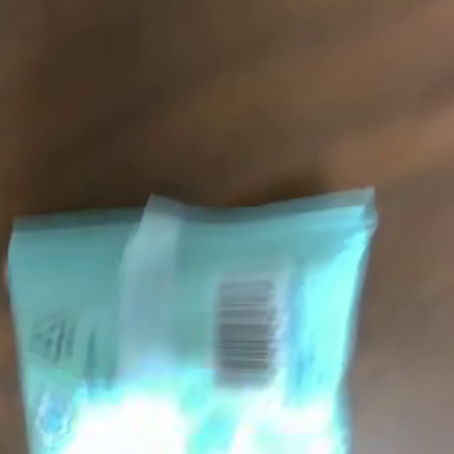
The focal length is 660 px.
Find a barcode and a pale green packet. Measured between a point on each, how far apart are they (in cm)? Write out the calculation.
Barcode: pixel (248, 309), depth ~ 13.9 cm
Pale green packet: pixel (185, 307), depth ~ 14.1 cm
Offset across the image ~ 1.3 cm
Depth offset = 14.1 - 13.9 = 0.2 cm
Total distance = sqrt(offset across the image**2 + depth offset**2) = sqrt(1.3**2 + 0.2**2) = 1.3 cm
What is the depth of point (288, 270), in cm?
14.0
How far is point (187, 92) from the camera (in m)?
0.166
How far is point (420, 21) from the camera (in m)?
0.161
